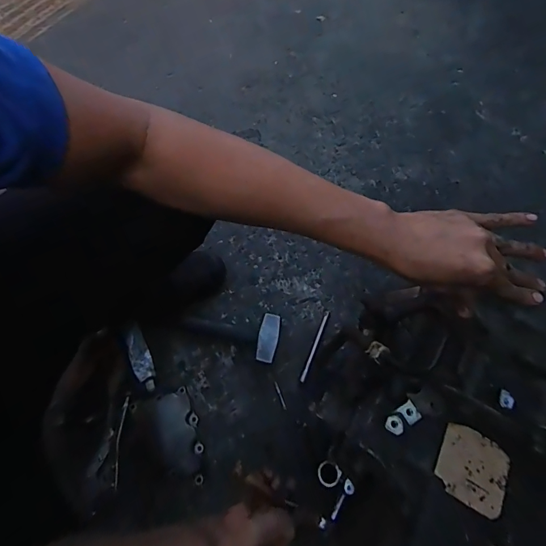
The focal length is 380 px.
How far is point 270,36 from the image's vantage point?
1.151m

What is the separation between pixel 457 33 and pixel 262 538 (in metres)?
1.489

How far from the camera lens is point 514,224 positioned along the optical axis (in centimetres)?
38.1

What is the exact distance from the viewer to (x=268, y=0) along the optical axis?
124.8cm

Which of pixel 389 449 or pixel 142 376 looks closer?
pixel 389 449

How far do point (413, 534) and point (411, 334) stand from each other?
0.185m

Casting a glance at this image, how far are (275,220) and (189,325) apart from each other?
49.6 cm

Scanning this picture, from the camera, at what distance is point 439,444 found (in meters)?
0.429

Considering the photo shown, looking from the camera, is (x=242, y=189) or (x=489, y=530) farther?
(x=489, y=530)

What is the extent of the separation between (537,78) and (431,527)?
4.188ft

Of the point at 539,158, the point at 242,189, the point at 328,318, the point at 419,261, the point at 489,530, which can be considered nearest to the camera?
the point at 242,189

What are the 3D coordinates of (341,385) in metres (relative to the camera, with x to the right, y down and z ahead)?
(0.102, 0.161, 0.611)

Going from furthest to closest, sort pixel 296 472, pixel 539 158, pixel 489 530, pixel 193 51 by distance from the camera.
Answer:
pixel 193 51
pixel 539 158
pixel 296 472
pixel 489 530

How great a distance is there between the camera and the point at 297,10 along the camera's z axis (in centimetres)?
123.5

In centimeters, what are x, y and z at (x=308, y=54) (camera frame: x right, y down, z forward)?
(11.4, -71.0, 113.9)

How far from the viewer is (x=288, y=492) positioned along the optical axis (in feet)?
2.035

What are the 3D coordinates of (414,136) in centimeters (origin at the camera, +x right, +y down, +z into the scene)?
(39.4, -38.6, 102.2)

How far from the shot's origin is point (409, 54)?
1153mm

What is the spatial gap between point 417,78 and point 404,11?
0.377m

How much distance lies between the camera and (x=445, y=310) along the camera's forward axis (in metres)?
0.435

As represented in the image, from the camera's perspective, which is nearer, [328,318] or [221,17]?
[328,318]

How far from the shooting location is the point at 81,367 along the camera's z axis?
0.732m

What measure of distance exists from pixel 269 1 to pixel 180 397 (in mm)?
1313
